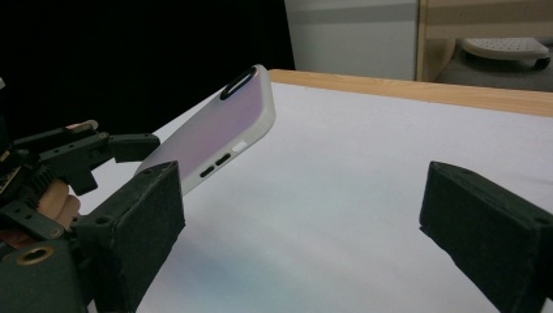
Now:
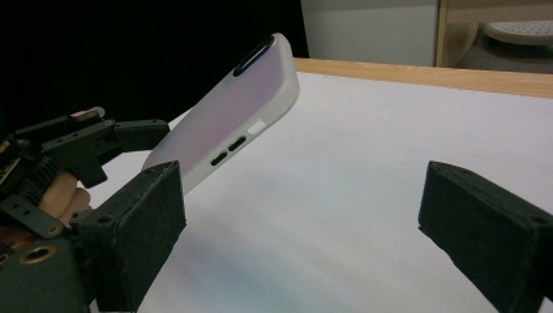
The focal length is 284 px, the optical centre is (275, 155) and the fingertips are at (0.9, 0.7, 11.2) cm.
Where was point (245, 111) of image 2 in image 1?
[230, 132]
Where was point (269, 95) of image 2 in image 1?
[250, 121]
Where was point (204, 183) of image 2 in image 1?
[195, 191]
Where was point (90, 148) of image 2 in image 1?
[84, 158]
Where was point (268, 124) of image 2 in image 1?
[249, 144]
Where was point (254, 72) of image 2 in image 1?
[238, 98]
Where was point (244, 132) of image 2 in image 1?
[229, 150]
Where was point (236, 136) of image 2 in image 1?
[222, 153]
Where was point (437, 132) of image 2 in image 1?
[408, 142]
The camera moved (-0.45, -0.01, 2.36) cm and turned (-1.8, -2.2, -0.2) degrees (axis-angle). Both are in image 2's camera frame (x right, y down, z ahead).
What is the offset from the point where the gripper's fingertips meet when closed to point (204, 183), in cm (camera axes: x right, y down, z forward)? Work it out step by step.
Match in image 1: (195, 191)
Lens distortion: small
Corrected for the turn = (195, 191) rotated by (1.8, 2.2, 0.2) degrees = (207, 181)
Shift in x = 207 - 204 = 3 px, too small to triangulate
Depth by eye ≈ 35.7 cm
Right of the camera = (x - centre x) · depth / focal length = (204 - 275) · 35.7 / 284 = -8.9 cm
Down from the camera = (y - centre y) · depth / focal length = (183 - 155) · 35.7 / 284 = 3.5 cm
Offset = (right, down, depth) - fingertips = (-8.9, 3.5, 35.7) - (0.9, 0.7, 11.2) = (-9.8, 2.8, 24.5) cm
Between the fingers? no
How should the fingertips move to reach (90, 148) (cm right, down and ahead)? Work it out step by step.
Match in image 1: (84, 158)
Lens distortion: small
Corrected for the turn = (84, 158) rotated by (1.8, 2.2, 0.2) degrees = (99, 148)
Shift in x = 99 - 90 = 9 px, too small to triangulate
Depth by eye ≈ 20.9 cm
Right of the camera = (x - centre x) · depth / focal length = (90 - 275) · 20.9 / 284 = -13.6 cm
Down from the camera = (y - centre y) · depth / focal length = (148 - 155) · 20.9 / 284 = -0.5 cm
Offset = (right, down, depth) - fingertips = (-13.6, -0.5, 20.9) - (0.9, 0.7, 11.2) = (-14.5, -1.2, 9.7) cm
Between the fingers? no
